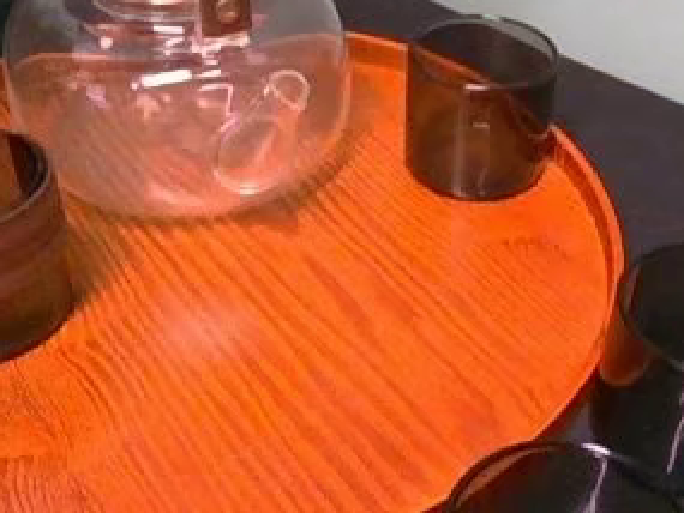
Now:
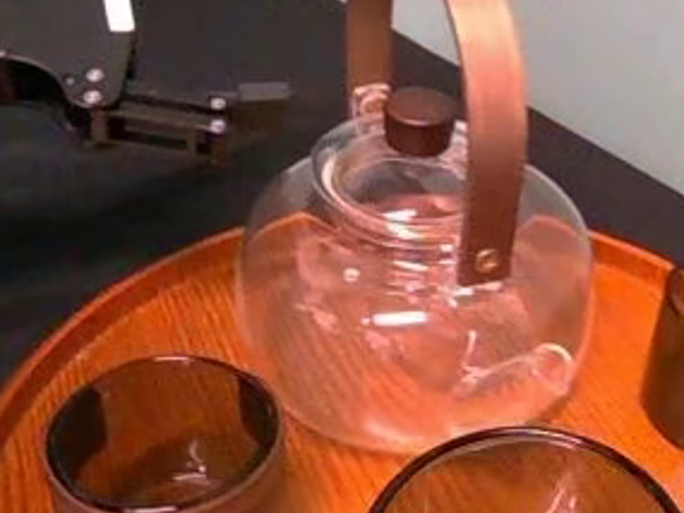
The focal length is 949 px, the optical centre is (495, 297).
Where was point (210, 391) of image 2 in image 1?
out of view
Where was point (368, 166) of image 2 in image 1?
out of view
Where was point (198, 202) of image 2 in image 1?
out of view
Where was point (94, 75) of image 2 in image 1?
out of view
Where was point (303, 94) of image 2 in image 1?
out of view
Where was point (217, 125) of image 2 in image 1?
out of view
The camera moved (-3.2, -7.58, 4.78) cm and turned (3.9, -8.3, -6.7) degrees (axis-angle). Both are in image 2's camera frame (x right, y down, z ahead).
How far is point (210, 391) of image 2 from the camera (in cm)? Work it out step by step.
Same point in image 1: out of view, so can't triangulate
Estimated depth: about 31.8 cm
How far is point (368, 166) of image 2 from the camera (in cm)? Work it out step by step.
Same point in image 1: out of view, so can't triangulate
Estimated depth: about 34.5 cm
